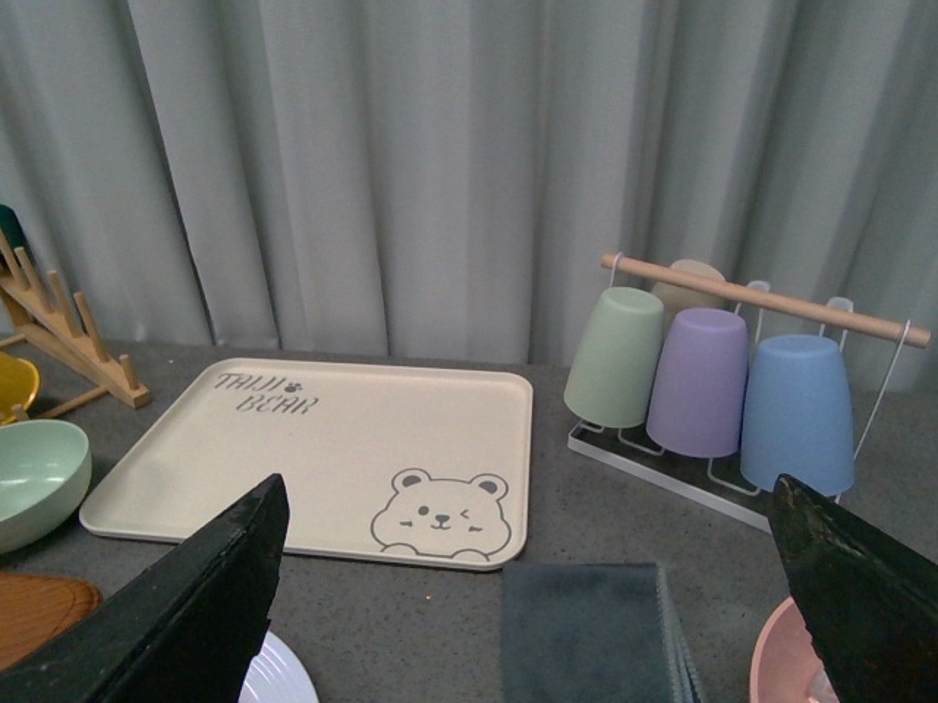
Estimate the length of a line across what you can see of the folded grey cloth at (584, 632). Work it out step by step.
Physical size ≈ 11.9 cm
Endpoints: (501, 632), (682, 632)
Size in pixels = 682 − 501 = 181 px
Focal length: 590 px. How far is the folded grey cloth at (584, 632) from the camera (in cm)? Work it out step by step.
Distance from the camera = focal length × physical size ÷ size in pixels = 590 × 11.9 ÷ 181 = 38.8 cm
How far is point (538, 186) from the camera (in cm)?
62.3
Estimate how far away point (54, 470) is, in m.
0.515
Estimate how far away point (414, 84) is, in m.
0.560
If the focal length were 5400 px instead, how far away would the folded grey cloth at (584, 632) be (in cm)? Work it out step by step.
Distance from the camera = focal length × physical size ÷ size in pixels = 5400 × 11.9 ÷ 181 = 355.0 cm
